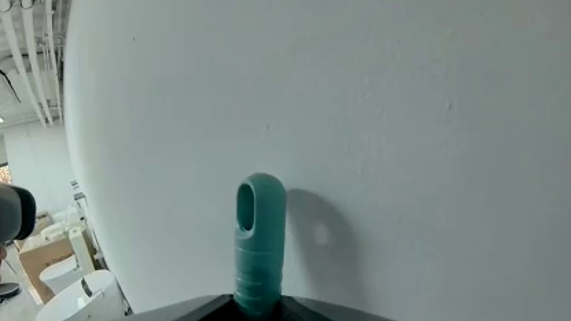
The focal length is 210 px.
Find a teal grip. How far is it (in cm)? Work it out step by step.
Location: (258, 240)
Endpoints: (235, 244), (283, 245)
Apparent size = √((283 - 235)² + (245 - 244)²) = 48 px
Real size ≈ 2.3 cm
Depth = focal length × real size / apparent size = 210 × 2.3 / 48 = 10.1 cm
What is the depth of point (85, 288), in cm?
115.3
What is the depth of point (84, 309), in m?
1.008
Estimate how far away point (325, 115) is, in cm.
7.5
